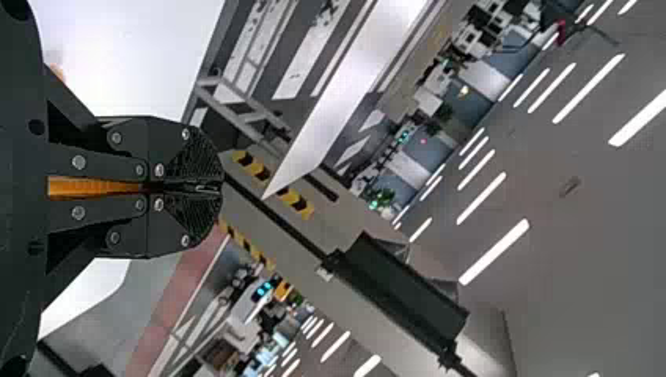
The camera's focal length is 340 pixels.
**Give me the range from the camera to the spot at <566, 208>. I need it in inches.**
about 138.9 inches

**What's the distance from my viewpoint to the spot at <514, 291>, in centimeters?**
about 326.6 centimeters

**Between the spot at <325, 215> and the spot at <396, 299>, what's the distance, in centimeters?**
about 107.2 centimeters

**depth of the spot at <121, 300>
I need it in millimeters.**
about 2955 millimeters

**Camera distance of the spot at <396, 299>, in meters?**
about 1.809 meters

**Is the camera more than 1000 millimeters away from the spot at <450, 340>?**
yep

